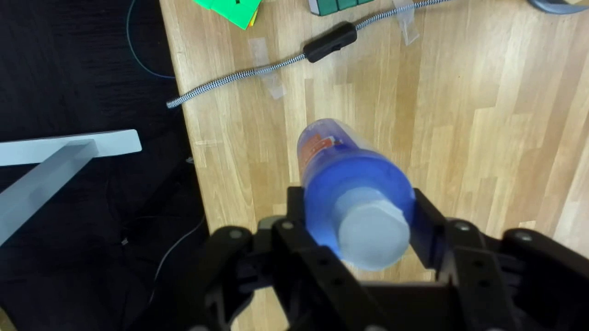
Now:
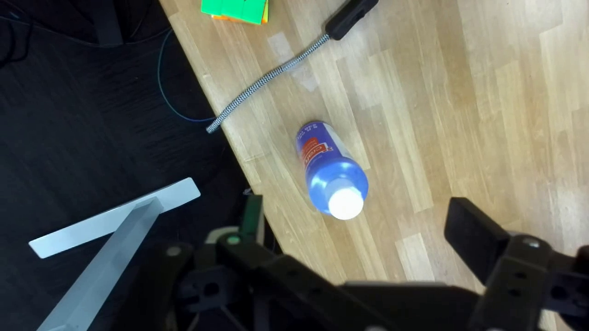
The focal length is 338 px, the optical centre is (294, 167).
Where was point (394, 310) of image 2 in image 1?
on the gripper
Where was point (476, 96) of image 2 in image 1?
[412, 144]
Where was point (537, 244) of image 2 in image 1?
on the gripper
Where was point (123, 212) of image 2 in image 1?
[52, 146]
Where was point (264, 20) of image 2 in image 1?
[250, 25]
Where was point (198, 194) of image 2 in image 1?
[139, 148]
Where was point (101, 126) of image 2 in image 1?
[50, 49]
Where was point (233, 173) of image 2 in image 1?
[181, 137]
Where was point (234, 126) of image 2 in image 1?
[195, 109]
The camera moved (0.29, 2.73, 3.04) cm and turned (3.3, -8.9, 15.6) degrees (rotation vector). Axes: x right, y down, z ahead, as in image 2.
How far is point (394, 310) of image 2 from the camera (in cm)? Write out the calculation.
In image 1: it moves with the camera, so can't triangulate
Depth ~ 8.6 cm
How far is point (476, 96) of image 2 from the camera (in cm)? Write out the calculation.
In image 1: (412, 144)
Lens distortion: small
Corrected for the turn = (412, 144) rotated by (-3.3, 8.9, -15.6) degrees = (464, 122)
Disparity in y = 122 - 96 = 26 px
Pixels from centre = 122 - 167 = -45 px
Depth = (focal length * move down - pixels from centre * move ahead) / disparity = (338 * 2.73 - (-45) * 3.04) / 26 = (922.74 - (-136.8)) / 26 = 1059.54 / 26 = 40.8 cm
